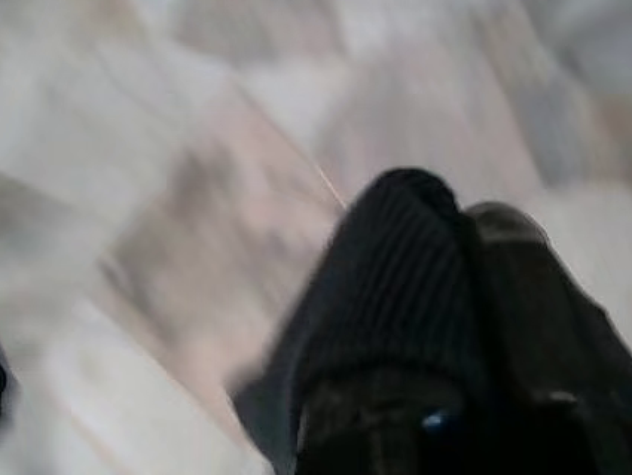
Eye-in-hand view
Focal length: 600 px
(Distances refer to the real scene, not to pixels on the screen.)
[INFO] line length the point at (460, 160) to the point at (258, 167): 283 mm
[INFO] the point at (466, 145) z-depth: 807 mm
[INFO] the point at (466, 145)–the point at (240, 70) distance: 369 mm
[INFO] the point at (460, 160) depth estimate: 801 mm
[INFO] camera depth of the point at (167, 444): 736 mm
